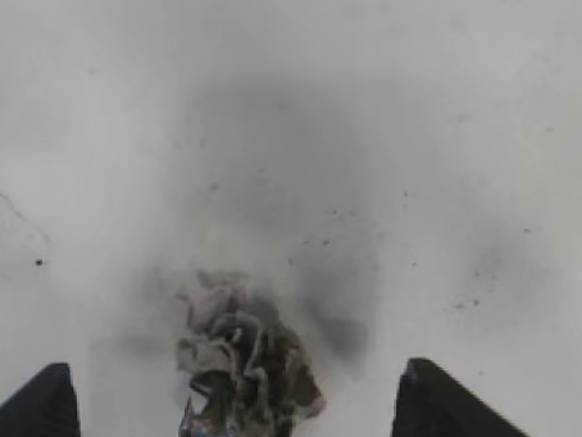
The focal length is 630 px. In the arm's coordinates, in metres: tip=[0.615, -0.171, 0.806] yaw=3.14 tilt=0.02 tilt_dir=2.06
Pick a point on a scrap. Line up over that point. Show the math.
Scrap: pixel (242, 395)
Going straight down, the gripper lands at: (233, 379)
Error right in the image ≈ 0.002 m
Error up in the image ≈ -0.002 m
Image right, in the arm's axes = (cos(yaw), sin(yaw)) = (cos(3.14), sin(3.14)) = (-1.000, 0.002)
Image up, in the arm's axes = (-sin(yaw), cos(yaw)) = (-0.002, -1.000)
Move = error right × image right + error up × image up = 0.002 × (-1.000, 0.002) + (-0.002) × (-0.002, -1.000) = (-0.002, 0.002) m
Goal = tip + move = (0.615, -0.171) + (-0.002, 0.002) = (0.613, -0.169) m
Length of the move = √((-0.002)² + 0.002²) = 0.003 m
Lined up to begin with (within 0.02 m)? 0.003 < 0.02, so yes
